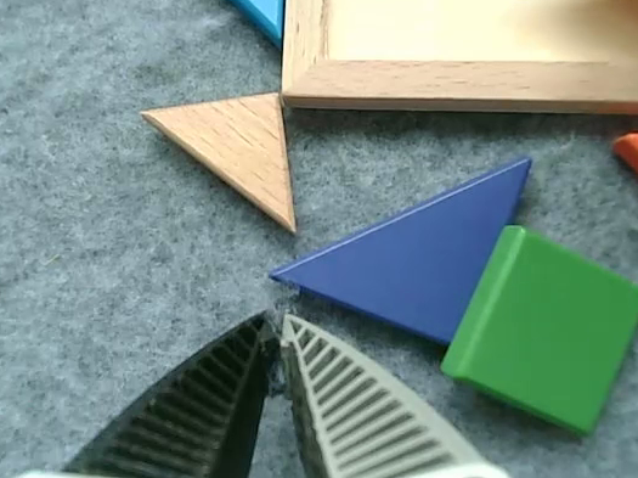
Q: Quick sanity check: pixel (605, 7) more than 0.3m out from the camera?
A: No
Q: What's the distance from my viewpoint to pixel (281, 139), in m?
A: 0.133m
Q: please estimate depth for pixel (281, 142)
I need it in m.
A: 0.133m
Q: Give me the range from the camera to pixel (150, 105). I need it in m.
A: 0.143m
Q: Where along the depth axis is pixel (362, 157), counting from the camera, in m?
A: 0.139m
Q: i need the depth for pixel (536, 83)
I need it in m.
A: 0.129m
